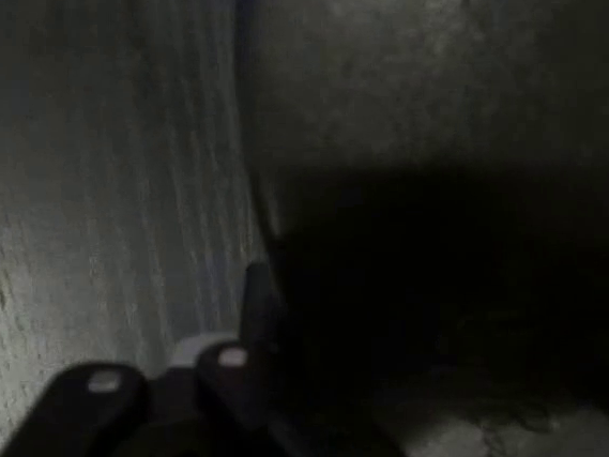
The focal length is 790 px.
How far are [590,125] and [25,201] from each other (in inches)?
10.97

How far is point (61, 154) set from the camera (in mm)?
344

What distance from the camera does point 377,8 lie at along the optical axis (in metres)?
0.114

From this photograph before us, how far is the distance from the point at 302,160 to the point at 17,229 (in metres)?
0.257

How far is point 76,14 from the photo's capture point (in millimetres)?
331

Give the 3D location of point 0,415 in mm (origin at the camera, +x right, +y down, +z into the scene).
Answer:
(-141, 87, 366)

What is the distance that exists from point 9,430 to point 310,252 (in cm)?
29.4

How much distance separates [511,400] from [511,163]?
0.139 feet

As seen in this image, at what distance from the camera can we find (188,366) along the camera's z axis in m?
0.126

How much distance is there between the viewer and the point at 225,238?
0.379 meters

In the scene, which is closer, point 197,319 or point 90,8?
point 90,8

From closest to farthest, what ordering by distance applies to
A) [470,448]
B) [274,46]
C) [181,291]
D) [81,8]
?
1. [274,46]
2. [470,448]
3. [81,8]
4. [181,291]

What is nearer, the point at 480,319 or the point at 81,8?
the point at 480,319

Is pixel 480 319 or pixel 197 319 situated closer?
pixel 480 319

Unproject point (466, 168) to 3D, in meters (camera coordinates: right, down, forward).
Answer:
(0.025, -0.009, 0.122)

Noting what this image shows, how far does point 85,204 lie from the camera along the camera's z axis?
35.3cm

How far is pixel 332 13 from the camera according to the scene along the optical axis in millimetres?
115

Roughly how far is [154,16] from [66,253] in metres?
0.113

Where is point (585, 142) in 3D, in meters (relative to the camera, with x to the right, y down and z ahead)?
(0.043, -0.013, 0.121)

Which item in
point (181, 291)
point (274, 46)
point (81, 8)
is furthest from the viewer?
point (181, 291)

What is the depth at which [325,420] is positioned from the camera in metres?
0.098

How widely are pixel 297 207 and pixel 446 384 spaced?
0.041m

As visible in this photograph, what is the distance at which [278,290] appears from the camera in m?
0.132
